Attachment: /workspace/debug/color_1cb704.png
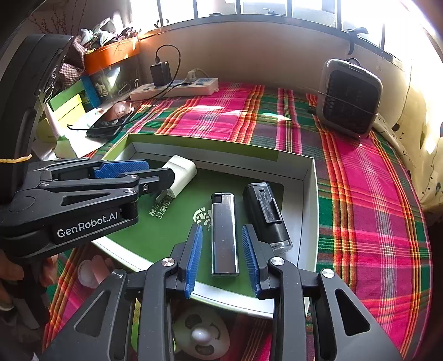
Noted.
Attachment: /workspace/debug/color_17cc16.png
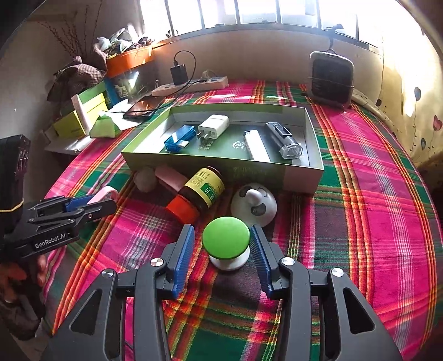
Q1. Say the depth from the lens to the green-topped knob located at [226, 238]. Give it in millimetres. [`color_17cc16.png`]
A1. I'd say 108mm.

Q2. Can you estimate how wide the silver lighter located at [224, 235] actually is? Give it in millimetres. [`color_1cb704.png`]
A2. Something like 20mm.

